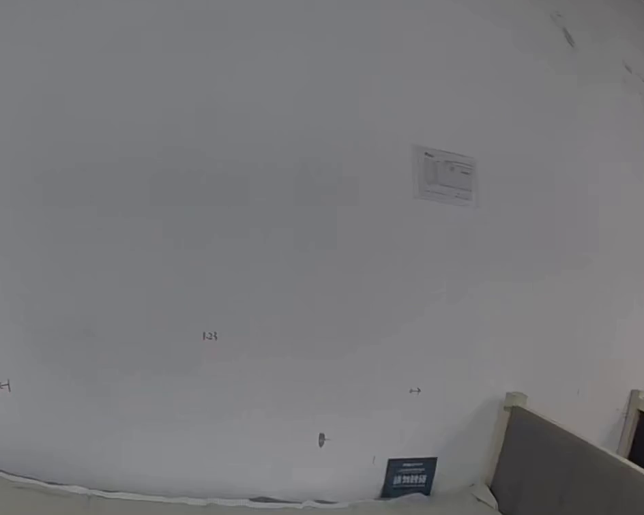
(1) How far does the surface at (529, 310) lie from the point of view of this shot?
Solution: It's 1215 millimetres away.
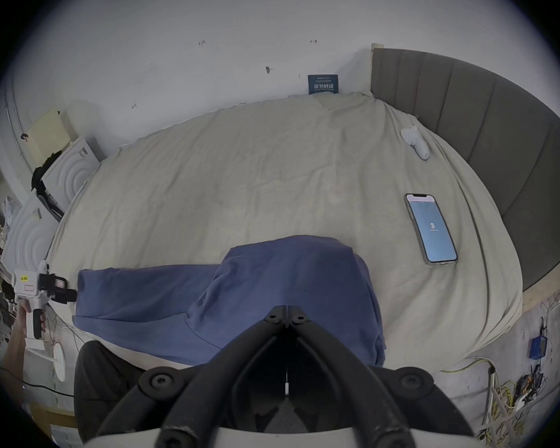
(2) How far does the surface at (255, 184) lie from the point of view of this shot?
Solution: It's 366 millimetres away.
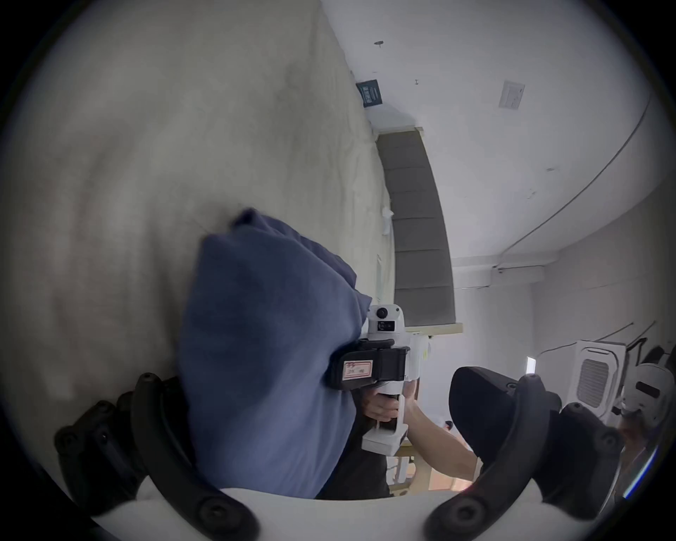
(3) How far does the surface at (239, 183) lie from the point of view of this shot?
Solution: It's 97 millimetres away.
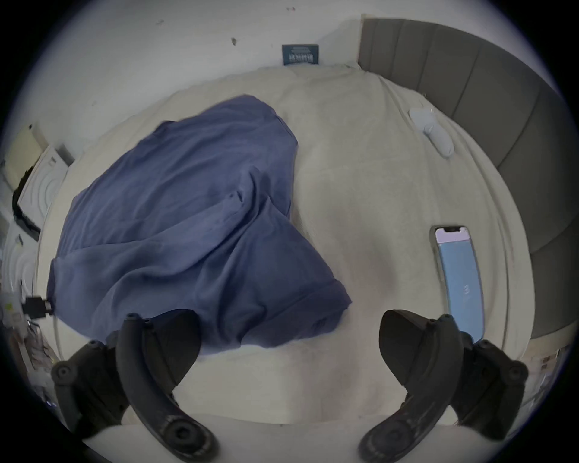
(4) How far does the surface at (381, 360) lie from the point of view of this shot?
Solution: It's 103 millimetres away.
